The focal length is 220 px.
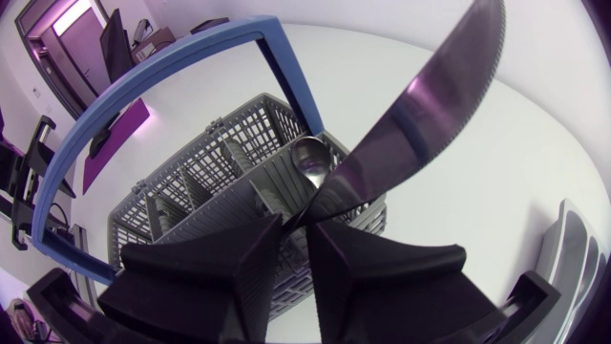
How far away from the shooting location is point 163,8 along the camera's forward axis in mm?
1283

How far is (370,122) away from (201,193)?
244 millimetres

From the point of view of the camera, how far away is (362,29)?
501mm

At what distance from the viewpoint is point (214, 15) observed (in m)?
0.93

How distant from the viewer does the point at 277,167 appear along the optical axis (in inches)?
6.20

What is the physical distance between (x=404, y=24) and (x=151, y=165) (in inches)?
25.76

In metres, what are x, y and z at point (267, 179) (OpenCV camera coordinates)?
(-0.022, 0.014, 0.161)

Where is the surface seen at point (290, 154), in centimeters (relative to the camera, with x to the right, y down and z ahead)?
(-0.4, -0.5, 15.6)

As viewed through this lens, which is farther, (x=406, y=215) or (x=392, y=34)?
(x=392, y=34)

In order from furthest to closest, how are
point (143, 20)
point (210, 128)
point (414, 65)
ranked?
point (143, 20), point (414, 65), point (210, 128)

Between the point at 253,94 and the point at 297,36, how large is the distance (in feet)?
0.90

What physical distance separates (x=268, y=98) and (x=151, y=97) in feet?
2.11

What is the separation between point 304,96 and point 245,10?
894 millimetres

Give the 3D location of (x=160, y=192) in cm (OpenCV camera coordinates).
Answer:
(-14.3, 3.3, 19.6)

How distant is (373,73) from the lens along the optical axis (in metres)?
0.37

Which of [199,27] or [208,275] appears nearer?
[208,275]

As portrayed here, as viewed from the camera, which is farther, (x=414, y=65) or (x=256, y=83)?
(x=256, y=83)

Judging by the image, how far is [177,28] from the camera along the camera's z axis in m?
1.43

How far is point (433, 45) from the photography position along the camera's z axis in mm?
383

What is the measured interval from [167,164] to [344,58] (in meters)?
0.40

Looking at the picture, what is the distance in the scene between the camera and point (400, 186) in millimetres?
236

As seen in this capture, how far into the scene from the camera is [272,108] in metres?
0.20

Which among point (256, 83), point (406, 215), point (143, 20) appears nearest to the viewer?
point (406, 215)
